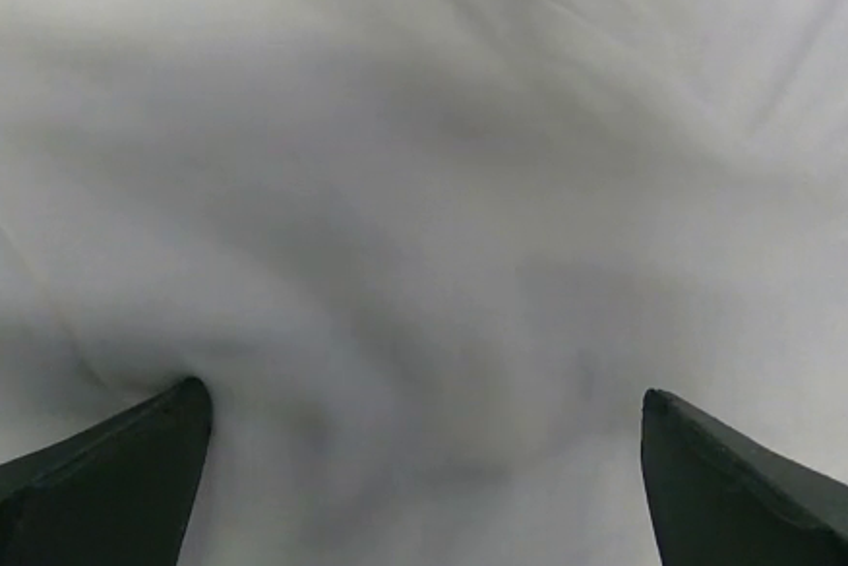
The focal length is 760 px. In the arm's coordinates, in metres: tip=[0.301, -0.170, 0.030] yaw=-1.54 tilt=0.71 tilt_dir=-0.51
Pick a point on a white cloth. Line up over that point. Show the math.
White cloth: at (442, 148)
Going straight down, the gripper lands at: (385, 367)
Error right in the image ≈ 0.014 m
Error up in the image ≈ 0.048 m
Image right, in the arm's axes = (cos(yaw), sin(yaw)) = (cos(-1.54), sin(-1.54)) = (0.031, -1.000)
Image up, in the arm's axes = (-sin(yaw), cos(yaw)) = (1.000, 0.031)
Move = error right × image right + error up × image up = 0.014 × (0.031, -1.000) + 0.048 × (1.000, 0.031) = (0.048, -0.013) m
Goal = tip + move = (0.301, -0.170) + (0.048, -0.013) = (0.349, -0.183) m
Distance to move = √(0.048² + (-0.013)²) = 0.050 m
Lined up already (within 0.02 m)? 0.050 ≥ 0.02, so no
